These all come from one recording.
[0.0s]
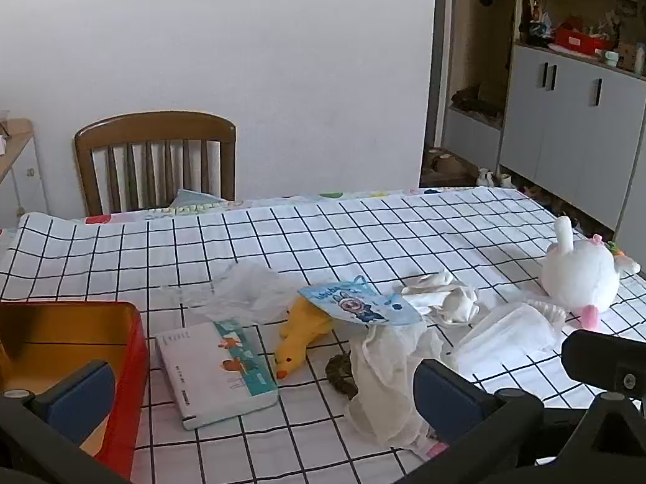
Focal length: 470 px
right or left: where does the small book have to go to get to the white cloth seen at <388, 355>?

Right.

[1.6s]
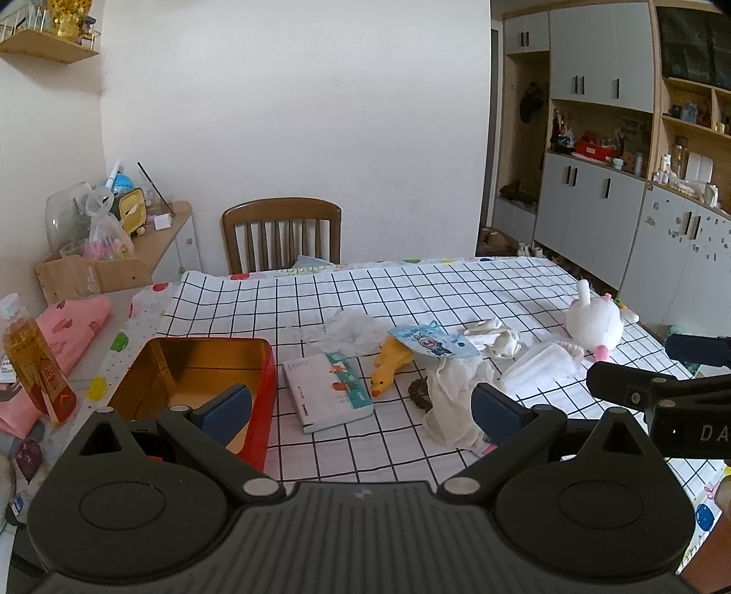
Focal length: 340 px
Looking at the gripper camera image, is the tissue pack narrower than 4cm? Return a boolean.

False

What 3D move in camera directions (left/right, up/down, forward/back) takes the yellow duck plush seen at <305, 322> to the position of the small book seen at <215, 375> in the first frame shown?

8.2cm to the left, 3.9cm down, 5.8cm back.

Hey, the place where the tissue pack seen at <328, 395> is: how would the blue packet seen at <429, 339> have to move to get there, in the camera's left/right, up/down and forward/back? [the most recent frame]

12.9cm to the left, 5.9cm down, 6.1cm back.

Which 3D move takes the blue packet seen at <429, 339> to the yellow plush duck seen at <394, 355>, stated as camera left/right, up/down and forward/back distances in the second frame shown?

4.8cm to the left, 2.1cm down, 0.2cm back.

